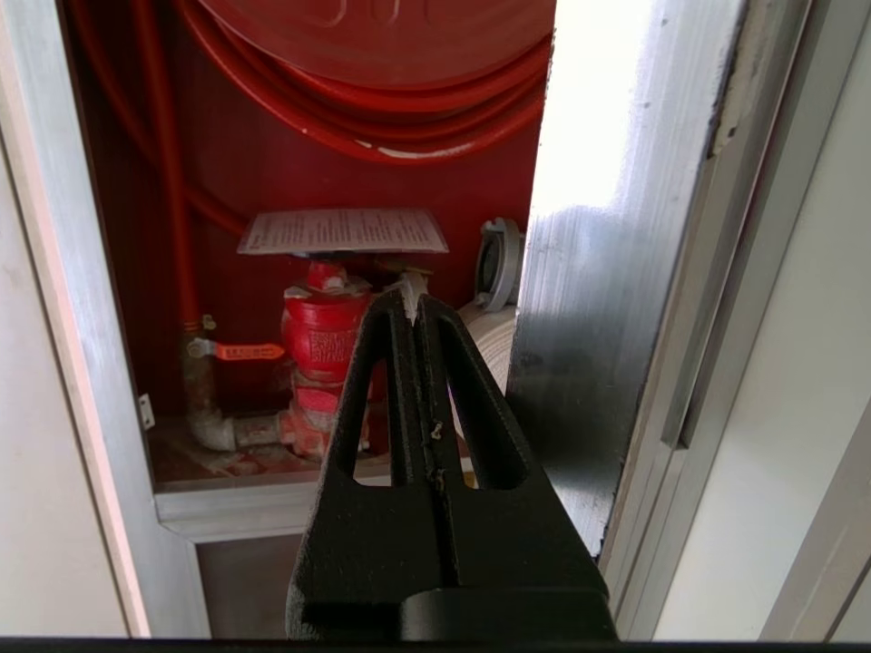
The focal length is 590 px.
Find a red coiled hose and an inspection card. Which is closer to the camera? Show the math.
Red coiled hose: pixel (395, 100), depth ≈ 51.5 cm
Inspection card: pixel (342, 231), depth ≈ 59.5 cm
Compare the depths: 51.5 < 59.5
Closer to the camera: red coiled hose
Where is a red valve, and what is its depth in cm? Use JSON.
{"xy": [323, 326], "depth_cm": 62.6}
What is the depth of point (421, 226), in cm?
60.4
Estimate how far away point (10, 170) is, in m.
0.68
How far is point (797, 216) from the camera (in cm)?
55.8
